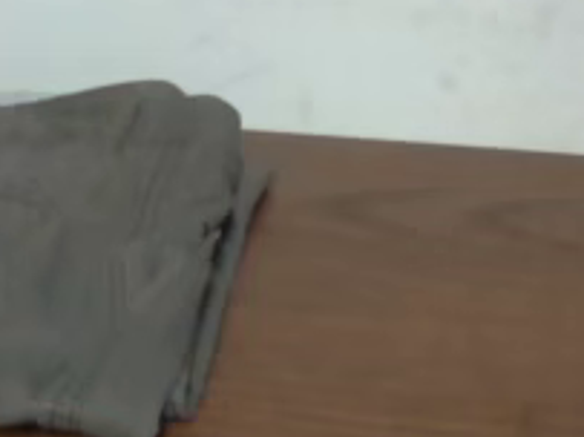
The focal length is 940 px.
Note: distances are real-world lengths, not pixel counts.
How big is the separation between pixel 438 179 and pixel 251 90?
0.133m

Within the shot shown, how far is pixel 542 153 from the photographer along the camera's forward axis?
1.974ft

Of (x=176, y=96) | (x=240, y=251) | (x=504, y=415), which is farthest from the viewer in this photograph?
(x=176, y=96)

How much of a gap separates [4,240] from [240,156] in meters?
0.132

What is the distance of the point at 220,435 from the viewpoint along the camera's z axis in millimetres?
364

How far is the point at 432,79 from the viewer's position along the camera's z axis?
0.586 metres

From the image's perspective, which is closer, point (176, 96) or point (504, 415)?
point (504, 415)

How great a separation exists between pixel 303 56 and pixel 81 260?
0.224 metres

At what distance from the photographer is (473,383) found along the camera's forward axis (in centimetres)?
39.1

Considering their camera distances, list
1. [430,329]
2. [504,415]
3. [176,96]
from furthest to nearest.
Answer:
[176,96] > [430,329] > [504,415]

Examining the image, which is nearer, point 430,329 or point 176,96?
point 430,329

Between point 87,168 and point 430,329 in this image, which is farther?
point 87,168

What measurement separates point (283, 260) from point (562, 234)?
0.157 meters

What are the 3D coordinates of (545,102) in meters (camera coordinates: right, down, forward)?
(0.161, -0.074, 0.583)

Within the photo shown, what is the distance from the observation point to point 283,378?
1.298ft

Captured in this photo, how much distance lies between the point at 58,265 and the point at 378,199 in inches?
7.61

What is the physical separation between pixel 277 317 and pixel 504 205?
0.575ft

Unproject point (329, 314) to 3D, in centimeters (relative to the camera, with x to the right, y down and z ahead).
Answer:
(1.9, 4.5, 43.8)

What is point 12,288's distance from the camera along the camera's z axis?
41.5cm

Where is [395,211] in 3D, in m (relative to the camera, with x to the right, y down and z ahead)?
(0.060, -0.004, 0.530)

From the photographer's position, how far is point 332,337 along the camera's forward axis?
42.1 cm

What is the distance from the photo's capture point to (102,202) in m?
0.465

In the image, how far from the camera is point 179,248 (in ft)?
1.413
